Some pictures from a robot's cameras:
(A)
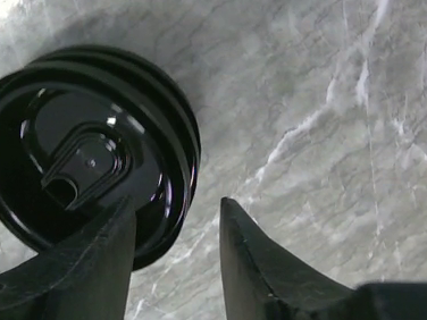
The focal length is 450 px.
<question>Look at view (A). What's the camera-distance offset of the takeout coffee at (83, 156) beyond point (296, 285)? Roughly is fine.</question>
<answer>4 inches</answer>
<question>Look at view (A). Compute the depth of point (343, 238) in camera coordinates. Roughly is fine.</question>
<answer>10 inches</answer>
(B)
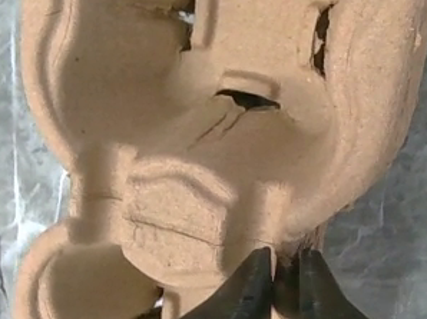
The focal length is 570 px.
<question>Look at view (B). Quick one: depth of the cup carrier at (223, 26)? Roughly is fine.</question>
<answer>7 inches</answer>
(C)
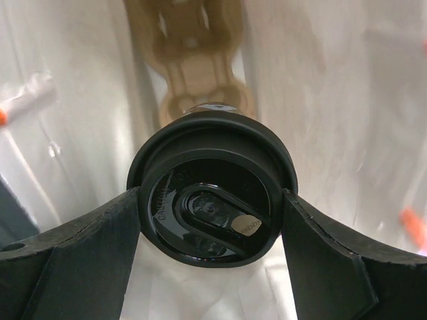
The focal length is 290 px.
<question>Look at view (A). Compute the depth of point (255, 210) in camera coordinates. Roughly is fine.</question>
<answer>10 inches</answer>
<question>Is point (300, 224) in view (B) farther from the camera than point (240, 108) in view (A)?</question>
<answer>no</answer>
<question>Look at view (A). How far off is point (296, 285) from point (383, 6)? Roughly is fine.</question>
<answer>6 inches</answer>
